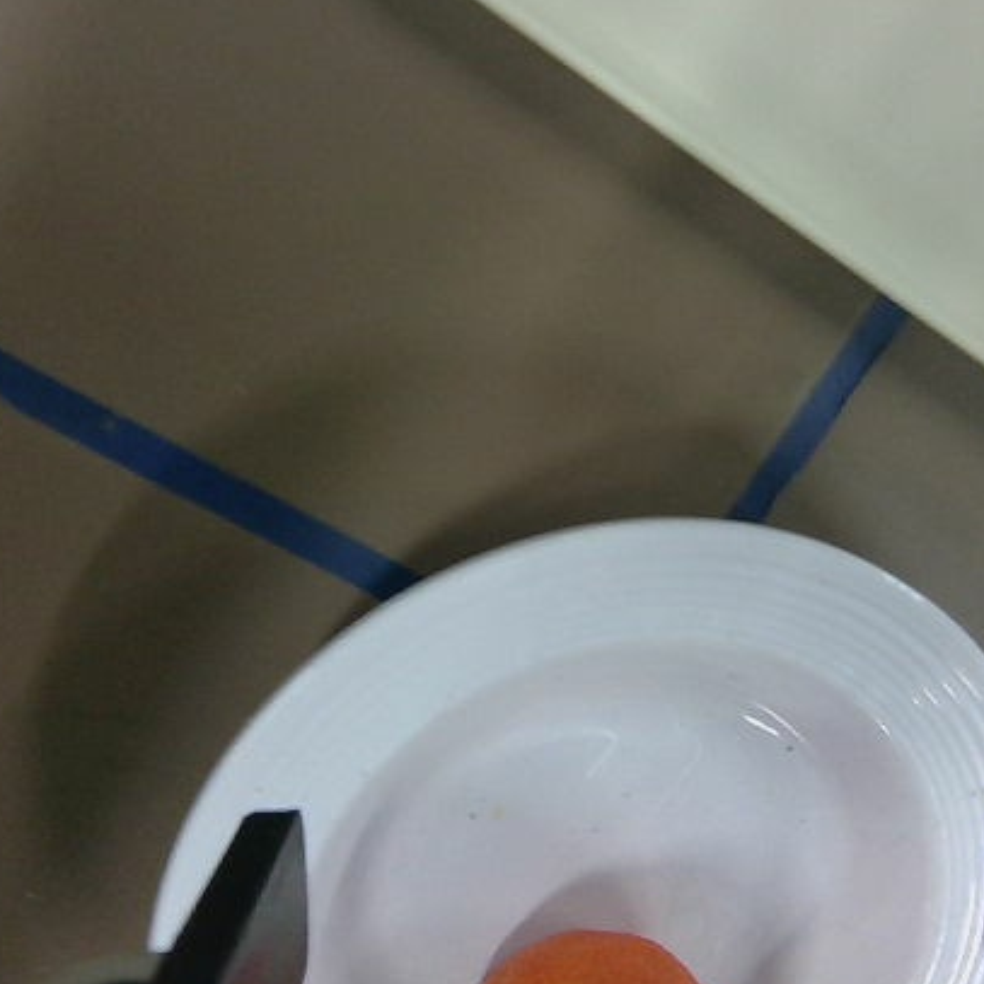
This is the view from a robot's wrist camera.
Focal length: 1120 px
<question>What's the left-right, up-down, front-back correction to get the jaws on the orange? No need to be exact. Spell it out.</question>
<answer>eight millimetres to the left, eighty millimetres down and ninety-seven millimetres forward</answer>
